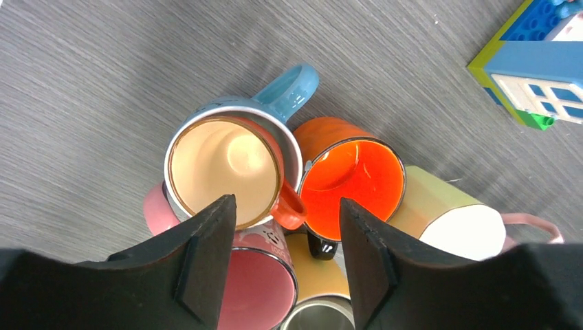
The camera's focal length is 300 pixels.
Query: Using a camera frame where z increases straight out from the lens, is the z value of the light blue cup seen at (270, 108) larger than that of the bright orange cup seen at (353, 165)?
Result: no
Query: Would the light blue cup seen at (270, 108) lead if the bright orange cup seen at (353, 165) and the light blue cup seen at (270, 108) got reeled in toward the camera together?
Result: yes
